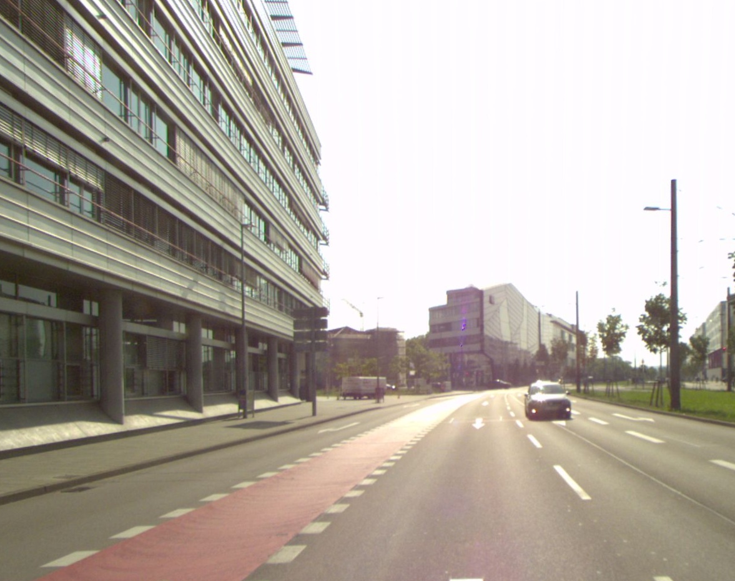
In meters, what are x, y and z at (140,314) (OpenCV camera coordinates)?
(-7.50, 1.01, 21.17)

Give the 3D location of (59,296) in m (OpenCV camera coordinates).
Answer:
(-8.03, 0.34, 17.06)

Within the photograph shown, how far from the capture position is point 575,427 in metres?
17.4

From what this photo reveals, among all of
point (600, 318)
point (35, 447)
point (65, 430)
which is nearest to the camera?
point (35, 447)

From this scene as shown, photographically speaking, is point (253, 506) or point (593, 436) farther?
point (593, 436)

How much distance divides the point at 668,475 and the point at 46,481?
1094cm

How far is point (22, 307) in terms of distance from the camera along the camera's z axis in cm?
1515

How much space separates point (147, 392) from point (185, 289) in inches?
149

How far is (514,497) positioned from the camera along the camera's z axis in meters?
7.58

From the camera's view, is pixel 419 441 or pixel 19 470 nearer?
pixel 19 470

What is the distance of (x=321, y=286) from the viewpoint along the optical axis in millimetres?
49789

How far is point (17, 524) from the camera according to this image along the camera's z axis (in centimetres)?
811

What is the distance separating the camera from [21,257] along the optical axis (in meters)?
13.8

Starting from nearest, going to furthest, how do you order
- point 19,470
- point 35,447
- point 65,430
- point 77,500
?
1. point 77,500
2. point 19,470
3. point 35,447
4. point 65,430

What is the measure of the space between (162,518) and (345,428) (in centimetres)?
1464

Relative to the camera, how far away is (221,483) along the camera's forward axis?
1049 cm

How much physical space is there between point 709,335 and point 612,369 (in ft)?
83.8

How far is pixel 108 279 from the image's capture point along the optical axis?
674 inches

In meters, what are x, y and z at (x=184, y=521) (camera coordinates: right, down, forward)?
(-2.34, 3.04, 7.54)

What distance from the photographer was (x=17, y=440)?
44.7 feet

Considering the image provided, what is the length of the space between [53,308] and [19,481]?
6.79 meters

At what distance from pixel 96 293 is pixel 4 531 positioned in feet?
36.3

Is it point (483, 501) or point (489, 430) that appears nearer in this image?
point (483, 501)
